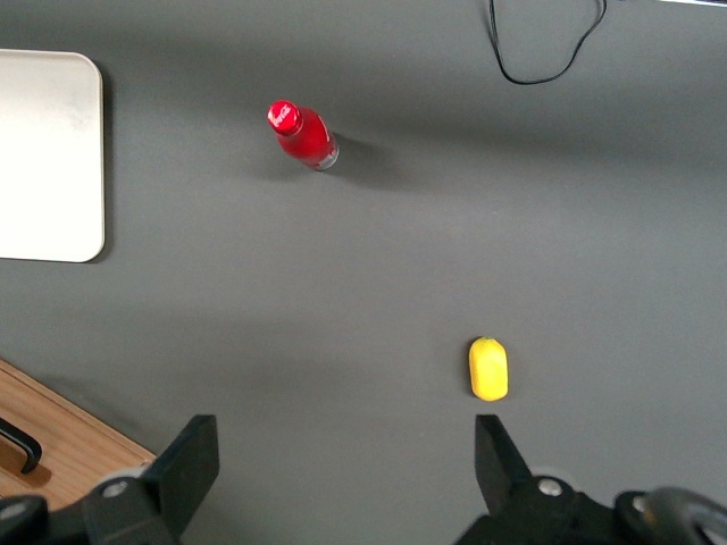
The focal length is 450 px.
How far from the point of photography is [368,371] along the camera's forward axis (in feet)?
1.982

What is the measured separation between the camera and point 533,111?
556mm

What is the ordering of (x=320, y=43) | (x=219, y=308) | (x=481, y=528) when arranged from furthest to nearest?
(x=219, y=308)
(x=320, y=43)
(x=481, y=528)

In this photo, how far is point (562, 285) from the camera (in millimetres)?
584

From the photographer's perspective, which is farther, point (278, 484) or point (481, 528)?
point (278, 484)

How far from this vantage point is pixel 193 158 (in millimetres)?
572

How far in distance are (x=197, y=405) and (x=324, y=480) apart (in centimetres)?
20.7

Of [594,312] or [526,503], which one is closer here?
[526,503]

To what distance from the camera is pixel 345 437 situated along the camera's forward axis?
619 mm

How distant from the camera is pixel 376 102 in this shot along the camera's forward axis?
0.558 m

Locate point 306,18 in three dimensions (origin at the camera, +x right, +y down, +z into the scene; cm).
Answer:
(-7.7, -30.2, 54.5)

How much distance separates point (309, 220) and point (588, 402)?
44.1 cm

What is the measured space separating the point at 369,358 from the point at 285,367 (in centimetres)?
11.4

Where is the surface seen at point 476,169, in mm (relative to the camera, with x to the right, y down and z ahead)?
(133, -125, 566)

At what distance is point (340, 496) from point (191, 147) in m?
0.511

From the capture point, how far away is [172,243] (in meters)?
0.586

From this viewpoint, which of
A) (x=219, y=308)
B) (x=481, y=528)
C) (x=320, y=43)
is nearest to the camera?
(x=481, y=528)

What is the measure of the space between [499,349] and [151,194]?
0.482 meters

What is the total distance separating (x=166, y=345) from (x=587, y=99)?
62.3cm

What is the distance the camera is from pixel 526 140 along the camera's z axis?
56.1 cm

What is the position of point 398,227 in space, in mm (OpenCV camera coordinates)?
(35, -53, 577)

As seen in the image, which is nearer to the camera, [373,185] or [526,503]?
[526,503]

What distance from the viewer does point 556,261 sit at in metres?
0.580
